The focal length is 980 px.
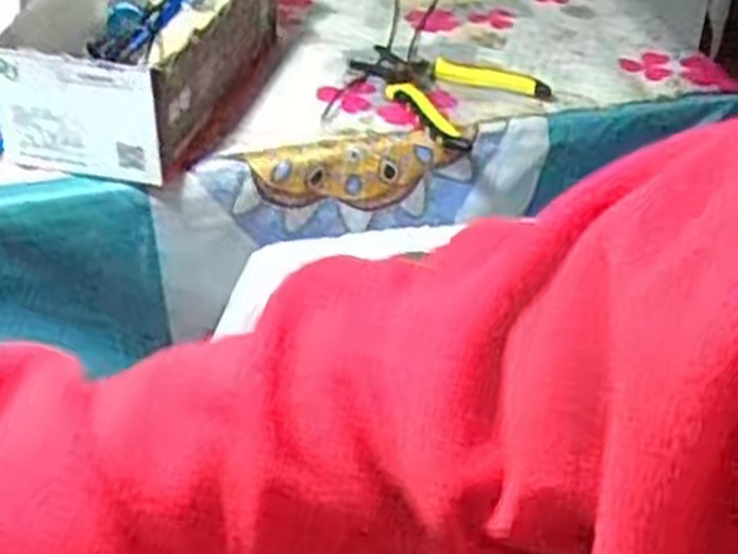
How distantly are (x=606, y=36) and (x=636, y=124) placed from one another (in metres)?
0.139

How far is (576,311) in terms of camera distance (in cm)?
28.8

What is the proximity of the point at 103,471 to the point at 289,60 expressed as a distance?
54.4cm

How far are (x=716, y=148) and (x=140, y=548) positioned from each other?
0.727ft

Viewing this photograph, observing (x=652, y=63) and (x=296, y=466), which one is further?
(x=652, y=63)

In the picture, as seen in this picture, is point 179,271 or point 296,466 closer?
point 296,466

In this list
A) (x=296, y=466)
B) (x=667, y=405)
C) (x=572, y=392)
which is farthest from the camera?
(x=296, y=466)

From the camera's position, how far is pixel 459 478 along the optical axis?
313mm

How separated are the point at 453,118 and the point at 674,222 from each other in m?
0.523

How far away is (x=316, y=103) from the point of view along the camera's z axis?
0.777m

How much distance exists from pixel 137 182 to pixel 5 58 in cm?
11.8

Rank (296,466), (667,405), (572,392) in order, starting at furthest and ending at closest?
(296,466), (572,392), (667,405)

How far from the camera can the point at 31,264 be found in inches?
28.11

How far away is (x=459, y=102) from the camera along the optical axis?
0.782m

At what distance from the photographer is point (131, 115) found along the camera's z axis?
66.2cm

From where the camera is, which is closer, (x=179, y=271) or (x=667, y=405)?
(x=667, y=405)

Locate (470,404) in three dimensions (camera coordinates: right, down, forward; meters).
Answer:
(0.033, 0.041, 0.318)

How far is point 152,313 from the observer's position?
31.23 inches

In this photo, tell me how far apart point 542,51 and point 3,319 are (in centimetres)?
50.0

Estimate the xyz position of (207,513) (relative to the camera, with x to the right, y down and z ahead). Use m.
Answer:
(-0.054, 0.079, 0.337)

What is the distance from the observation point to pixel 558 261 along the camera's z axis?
0.968 feet

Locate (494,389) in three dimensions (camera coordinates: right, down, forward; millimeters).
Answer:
(40, 36, 312)

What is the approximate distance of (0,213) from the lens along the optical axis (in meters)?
0.680
